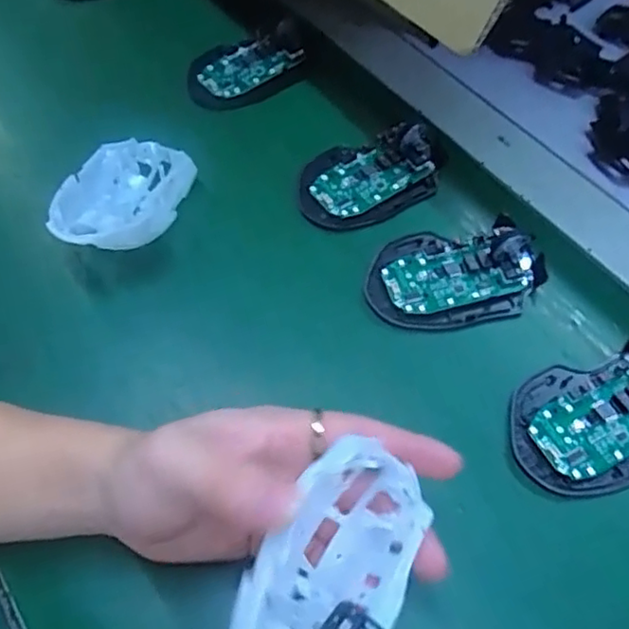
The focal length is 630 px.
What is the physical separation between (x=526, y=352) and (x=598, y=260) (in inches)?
3.56

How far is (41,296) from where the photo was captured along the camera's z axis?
761 millimetres

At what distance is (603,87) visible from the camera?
1.633 ft

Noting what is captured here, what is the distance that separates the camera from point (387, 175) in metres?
0.455

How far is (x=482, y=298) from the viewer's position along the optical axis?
40.3cm

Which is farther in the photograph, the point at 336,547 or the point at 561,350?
the point at 561,350

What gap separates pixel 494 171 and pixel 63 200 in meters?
0.309

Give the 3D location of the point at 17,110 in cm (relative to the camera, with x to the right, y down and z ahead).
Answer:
(-34.9, -24.0, 73.5)

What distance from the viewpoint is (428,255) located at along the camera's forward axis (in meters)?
0.418

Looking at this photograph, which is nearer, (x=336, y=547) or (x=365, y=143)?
(x=336, y=547)

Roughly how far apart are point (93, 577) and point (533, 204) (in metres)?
0.374

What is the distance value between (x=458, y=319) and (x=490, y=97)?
8.71 inches

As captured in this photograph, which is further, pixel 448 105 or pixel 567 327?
pixel 448 105

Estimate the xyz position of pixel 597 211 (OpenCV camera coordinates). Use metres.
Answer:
(0.202, -0.073, 0.447)

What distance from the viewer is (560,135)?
1.585 feet

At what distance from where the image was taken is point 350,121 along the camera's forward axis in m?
0.488

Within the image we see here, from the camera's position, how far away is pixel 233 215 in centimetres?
44.5

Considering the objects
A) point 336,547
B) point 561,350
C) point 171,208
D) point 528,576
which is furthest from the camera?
point 171,208

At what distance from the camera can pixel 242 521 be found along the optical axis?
0.759 feet

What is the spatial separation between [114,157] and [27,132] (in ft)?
1.204

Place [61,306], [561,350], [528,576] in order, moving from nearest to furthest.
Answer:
[528,576] → [561,350] → [61,306]

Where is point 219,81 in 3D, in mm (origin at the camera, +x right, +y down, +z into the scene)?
(-78, -189, 510)

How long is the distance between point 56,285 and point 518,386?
0.592 meters
